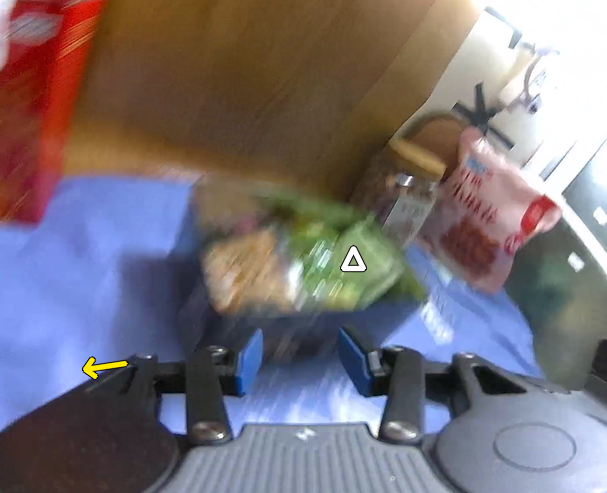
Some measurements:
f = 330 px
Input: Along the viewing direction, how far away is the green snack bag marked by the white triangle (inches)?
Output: 13.0 inches
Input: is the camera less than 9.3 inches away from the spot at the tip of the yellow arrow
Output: yes
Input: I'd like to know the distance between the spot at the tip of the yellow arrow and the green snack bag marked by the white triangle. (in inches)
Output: 10.3 inches
